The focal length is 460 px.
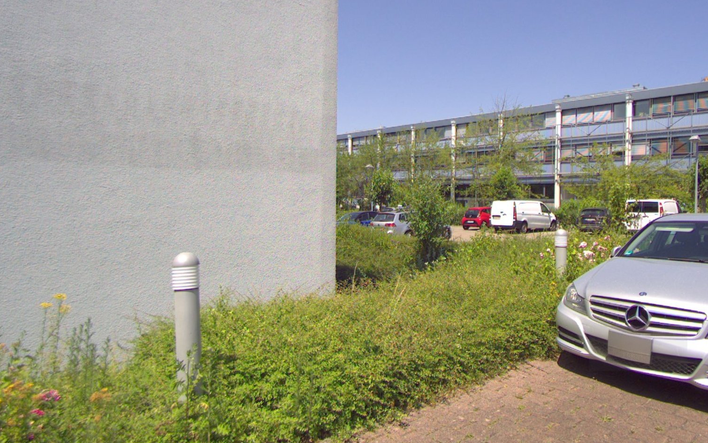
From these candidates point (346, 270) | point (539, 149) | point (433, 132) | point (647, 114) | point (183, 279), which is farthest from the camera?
point (433, 132)

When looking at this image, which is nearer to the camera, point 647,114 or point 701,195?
point 701,195

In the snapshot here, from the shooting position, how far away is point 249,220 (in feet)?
24.6

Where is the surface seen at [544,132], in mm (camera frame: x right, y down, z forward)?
(17747, -7973, 41889)

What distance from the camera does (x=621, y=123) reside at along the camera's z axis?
36.5 meters

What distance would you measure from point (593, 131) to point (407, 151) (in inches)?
698

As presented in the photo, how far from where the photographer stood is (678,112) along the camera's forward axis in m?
33.5

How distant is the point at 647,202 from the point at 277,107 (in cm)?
1989

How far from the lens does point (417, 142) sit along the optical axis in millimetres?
53945

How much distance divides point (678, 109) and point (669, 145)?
8.86ft

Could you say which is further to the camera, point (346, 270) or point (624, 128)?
point (624, 128)

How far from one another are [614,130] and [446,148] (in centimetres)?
1608

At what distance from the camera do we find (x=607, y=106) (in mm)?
37478

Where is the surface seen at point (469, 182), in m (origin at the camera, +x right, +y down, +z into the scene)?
(10.07, -3.19, 39.47)

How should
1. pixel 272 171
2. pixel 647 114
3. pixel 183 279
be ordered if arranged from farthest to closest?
pixel 647 114, pixel 272 171, pixel 183 279

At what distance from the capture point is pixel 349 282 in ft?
52.4

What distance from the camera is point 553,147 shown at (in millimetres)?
40723

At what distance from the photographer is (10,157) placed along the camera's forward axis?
5.64m

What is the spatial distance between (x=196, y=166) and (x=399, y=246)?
30.7 ft

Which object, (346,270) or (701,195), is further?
(701,195)

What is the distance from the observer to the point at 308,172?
8.07 m

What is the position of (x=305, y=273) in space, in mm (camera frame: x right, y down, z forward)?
(-830, 858, 8140)

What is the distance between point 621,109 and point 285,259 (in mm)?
41231
